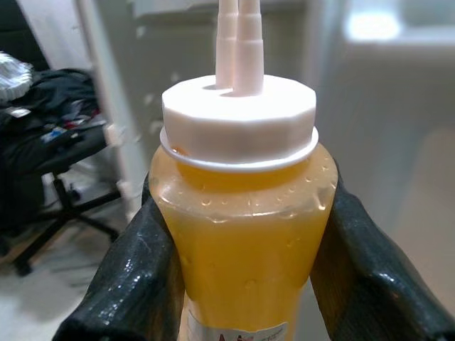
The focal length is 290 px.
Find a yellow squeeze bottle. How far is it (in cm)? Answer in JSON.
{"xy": [244, 179], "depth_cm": 5.8}
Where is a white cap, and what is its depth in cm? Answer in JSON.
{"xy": [240, 120], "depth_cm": 5.4}
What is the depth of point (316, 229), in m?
0.063
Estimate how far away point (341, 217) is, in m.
0.063
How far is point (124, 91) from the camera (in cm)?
53.3
